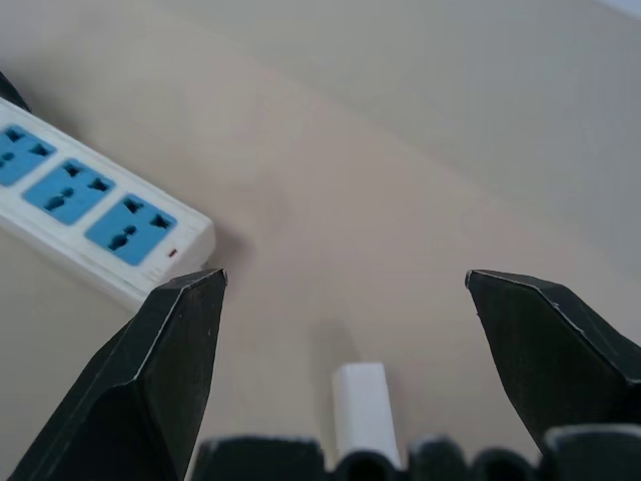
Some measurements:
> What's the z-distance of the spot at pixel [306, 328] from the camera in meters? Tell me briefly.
Maybe 0.227m.
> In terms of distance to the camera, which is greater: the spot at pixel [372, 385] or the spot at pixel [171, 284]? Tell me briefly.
That would be the spot at pixel [372, 385].
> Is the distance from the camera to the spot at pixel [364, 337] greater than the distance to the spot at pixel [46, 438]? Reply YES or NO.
YES
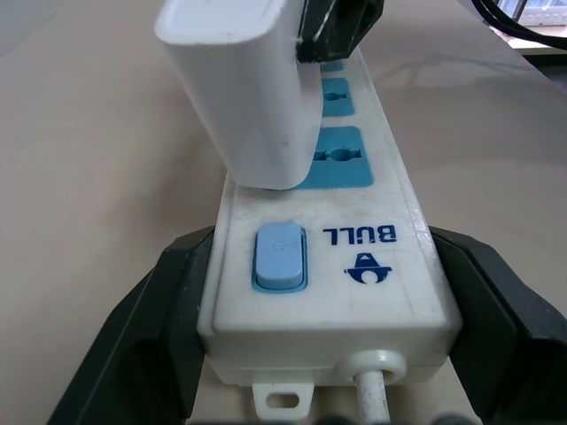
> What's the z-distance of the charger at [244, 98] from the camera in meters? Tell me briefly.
Maybe 0.065m.
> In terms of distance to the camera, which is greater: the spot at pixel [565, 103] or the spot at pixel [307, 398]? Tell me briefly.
That would be the spot at pixel [565, 103].
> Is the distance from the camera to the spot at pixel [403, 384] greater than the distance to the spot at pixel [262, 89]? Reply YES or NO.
YES
